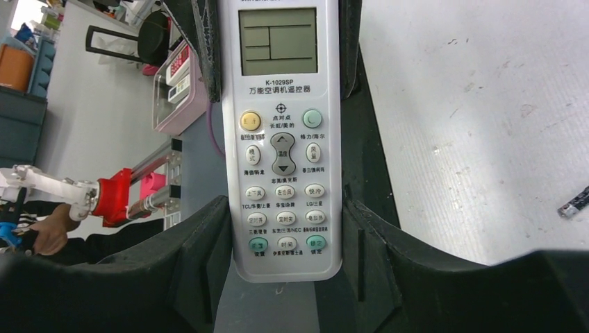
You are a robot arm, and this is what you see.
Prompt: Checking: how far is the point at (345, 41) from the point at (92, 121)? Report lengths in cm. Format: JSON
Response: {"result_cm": 260.5}

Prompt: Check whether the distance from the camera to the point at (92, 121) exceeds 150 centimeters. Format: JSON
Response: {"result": true}

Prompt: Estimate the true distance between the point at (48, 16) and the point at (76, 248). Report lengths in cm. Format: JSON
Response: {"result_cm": 216.0}

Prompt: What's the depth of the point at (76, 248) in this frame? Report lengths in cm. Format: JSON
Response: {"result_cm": 105.0}

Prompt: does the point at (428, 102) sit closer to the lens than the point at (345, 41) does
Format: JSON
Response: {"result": false}

